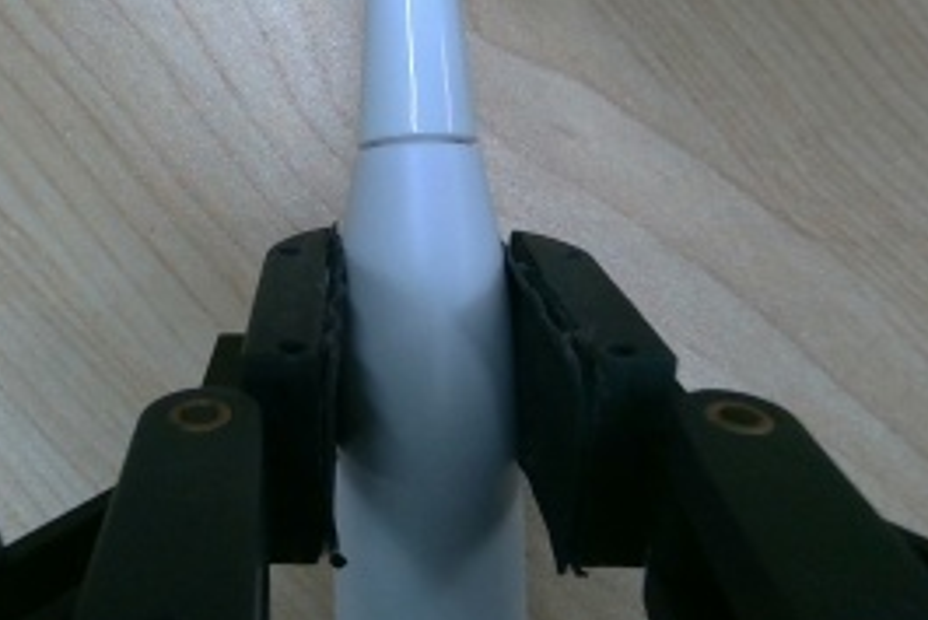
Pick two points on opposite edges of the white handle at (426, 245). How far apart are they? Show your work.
True span ≈ 1.9 cm
Edge pixels: (345, 247), (503, 244)
Span in pixels = sqrt((503 - 345)^2 + (247 - 244)^2) = 158 px
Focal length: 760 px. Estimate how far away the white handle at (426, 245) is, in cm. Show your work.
Distance from the camera = focal length * true span / span in pixels = 760 * 1.9 / 158 = 9.1 cm
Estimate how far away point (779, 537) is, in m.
0.06
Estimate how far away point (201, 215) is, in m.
0.12
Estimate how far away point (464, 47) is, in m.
0.09
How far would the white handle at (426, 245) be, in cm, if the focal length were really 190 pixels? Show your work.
Distance from the camera = focal length * true span / span in pixels = 190 * 1.9 / 158 = 2.3 cm
